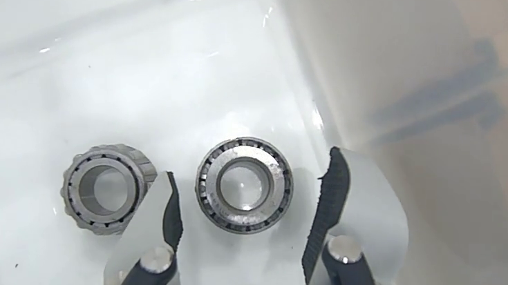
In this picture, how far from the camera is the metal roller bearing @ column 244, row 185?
14.1 cm

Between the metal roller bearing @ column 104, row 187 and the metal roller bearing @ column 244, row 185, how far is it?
5.9 cm

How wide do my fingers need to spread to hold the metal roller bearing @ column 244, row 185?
3.8 cm

